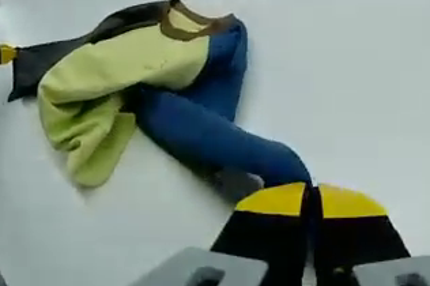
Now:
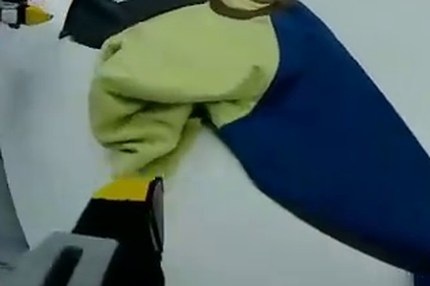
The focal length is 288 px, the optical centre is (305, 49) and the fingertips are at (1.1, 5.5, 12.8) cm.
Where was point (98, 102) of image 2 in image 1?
[52, 117]
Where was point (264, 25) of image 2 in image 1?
[204, 45]
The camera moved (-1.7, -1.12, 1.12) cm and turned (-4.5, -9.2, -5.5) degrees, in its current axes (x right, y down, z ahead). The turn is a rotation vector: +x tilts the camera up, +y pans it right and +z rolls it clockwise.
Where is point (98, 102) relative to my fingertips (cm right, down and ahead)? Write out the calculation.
Same point in image 1: (52, 117)
Lens distortion: too large to triangulate
Estimated depth ≈ 19.5 cm
Right of the camera ≈ -17.6 cm
Down from the camera ≈ 4.5 cm
Offset = (right, down, depth) - fingertips = (-17.6, 4.5, 19.5) - (1.1, 5.5, 12.8) = (-18.7, -1.0, 6.7) cm
Between the fingers? no
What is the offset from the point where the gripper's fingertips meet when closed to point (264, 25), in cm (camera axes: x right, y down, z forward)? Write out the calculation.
Same point in image 1: (204, 45)
Lens distortion: small
With the camera's turn undone = (204, 45) rotated by (4.5, 9.2, 5.5) degrees = (255, 16)
Parallax in x = 255 - 264 = -9 px, too small to triangulate
Estimated depth ≈ 33.4 cm
Right of the camera = (x - centre x) × depth / focal length = (264 - 305) × 33.4 / 288 = -4.8 cm
Down from the camera = (y - centre y) × depth / focal length = (25 - 49) × 33.4 / 288 = -2.8 cm
Offset = (right, down, depth) - fingertips = (-4.8, -2.8, 33.4) - (1.1, 5.5, 12.8) = (-5.9, -8.3, 20.6) cm
Between the fingers? no
